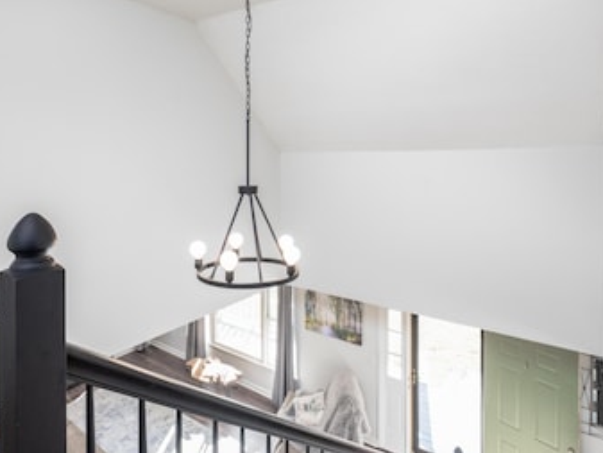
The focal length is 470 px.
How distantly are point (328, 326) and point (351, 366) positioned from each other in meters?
0.58

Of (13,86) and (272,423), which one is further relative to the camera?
(13,86)

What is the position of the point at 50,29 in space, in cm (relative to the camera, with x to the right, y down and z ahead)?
(-165, -129, 289)

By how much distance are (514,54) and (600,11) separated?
535 mm

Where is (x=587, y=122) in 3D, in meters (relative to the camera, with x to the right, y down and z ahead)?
(2.02, -0.75, 3.36)

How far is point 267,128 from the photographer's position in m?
4.91

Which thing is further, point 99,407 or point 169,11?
point 99,407

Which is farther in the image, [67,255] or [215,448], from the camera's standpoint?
[67,255]

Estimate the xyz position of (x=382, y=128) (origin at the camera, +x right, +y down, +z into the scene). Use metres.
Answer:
(0.72, -0.90, 4.19)

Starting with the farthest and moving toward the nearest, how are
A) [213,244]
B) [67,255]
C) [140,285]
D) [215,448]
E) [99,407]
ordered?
1. [99,407]
2. [213,244]
3. [140,285]
4. [67,255]
5. [215,448]

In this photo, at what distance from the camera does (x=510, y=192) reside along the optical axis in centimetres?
394

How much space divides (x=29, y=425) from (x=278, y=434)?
0.71 metres

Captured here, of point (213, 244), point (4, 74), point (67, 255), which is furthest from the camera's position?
point (213, 244)

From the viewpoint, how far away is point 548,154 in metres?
3.71

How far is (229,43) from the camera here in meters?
4.03

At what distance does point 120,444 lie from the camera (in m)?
5.75

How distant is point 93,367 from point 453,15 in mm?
3059

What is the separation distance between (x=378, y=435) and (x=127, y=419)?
128 inches

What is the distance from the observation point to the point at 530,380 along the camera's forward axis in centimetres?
529

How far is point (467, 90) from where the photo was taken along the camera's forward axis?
3494 millimetres

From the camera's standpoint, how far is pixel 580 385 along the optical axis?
5.06 m

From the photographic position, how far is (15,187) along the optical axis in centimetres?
287

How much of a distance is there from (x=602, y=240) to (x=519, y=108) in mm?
1156
